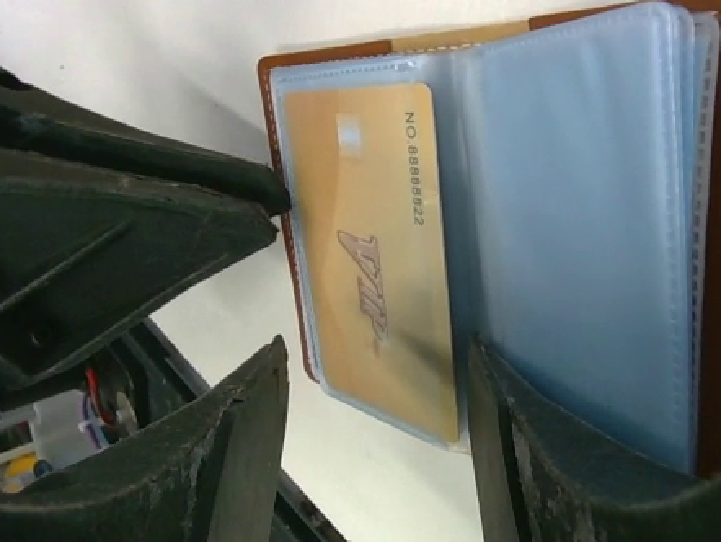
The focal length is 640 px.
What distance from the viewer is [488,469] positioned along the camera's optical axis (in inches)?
4.37

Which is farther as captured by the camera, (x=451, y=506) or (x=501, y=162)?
(x=451, y=506)

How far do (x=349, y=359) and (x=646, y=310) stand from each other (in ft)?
0.31

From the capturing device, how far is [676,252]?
93mm

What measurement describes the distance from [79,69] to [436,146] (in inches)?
10.76

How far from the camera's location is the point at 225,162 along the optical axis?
0.581ft

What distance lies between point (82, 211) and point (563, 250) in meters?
0.12

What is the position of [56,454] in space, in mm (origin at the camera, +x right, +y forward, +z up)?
(-322, 694, -195)

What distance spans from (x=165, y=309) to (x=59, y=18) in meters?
0.16

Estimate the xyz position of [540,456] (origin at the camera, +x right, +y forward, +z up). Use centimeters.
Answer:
(2.3, 8.1, -2.4)

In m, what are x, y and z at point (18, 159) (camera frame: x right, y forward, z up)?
(-0.082, 0.158, 0.027)

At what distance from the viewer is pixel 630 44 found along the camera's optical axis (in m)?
0.09

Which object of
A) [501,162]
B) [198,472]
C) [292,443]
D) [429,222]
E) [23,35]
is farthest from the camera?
[23,35]

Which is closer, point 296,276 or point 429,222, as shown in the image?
point 429,222

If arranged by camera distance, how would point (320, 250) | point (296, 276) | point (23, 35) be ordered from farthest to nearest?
point (23, 35)
point (296, 276)
point (320, 250)

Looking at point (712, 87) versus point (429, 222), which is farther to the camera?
point (429, 222)

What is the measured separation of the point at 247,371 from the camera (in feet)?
0.41

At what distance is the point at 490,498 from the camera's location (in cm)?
10.9

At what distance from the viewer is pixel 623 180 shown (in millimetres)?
96

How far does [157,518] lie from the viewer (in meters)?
0.07

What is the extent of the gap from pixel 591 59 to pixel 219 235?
10.5 cm

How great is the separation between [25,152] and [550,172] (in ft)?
0.41

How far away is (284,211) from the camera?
7.29 inches
